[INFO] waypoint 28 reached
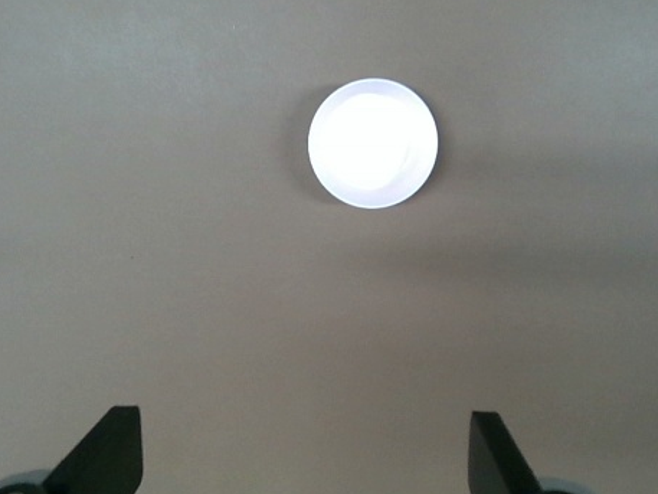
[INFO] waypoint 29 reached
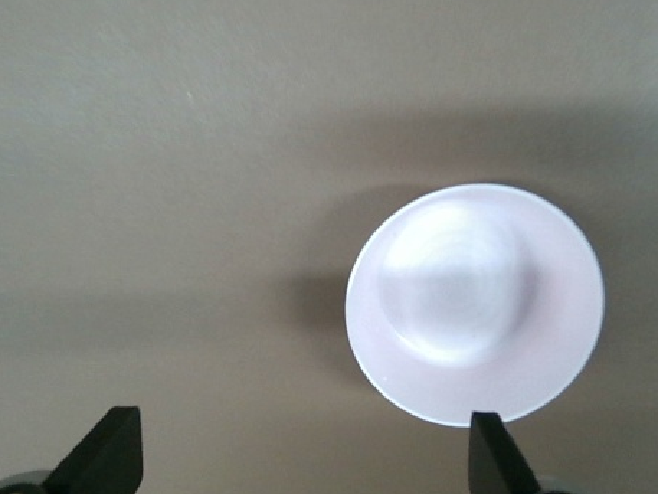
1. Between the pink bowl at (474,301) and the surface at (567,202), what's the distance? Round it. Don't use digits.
seven centimetres
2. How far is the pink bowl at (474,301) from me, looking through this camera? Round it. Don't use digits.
thirty centimetres
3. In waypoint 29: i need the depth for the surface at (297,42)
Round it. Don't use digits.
twenty-seven centimetres
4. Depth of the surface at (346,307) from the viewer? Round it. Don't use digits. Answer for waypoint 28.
fifty-nine centimetres
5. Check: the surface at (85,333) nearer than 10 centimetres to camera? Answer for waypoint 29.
no
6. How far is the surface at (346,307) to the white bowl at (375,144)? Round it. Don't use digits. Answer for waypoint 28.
seventeen centimetres
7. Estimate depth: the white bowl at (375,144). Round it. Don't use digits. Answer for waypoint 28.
fifty-five centimetres
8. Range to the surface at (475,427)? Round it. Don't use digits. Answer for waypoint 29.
fourteen centimetres
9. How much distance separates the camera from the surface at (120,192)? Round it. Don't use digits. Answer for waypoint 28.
fifty-seven centimetres
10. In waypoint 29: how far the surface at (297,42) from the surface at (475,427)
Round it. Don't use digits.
twenty centimetres
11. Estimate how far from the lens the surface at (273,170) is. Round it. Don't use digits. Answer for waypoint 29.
twenty-nine centimetres
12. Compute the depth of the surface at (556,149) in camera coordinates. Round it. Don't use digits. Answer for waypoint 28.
fifty-five centimetres
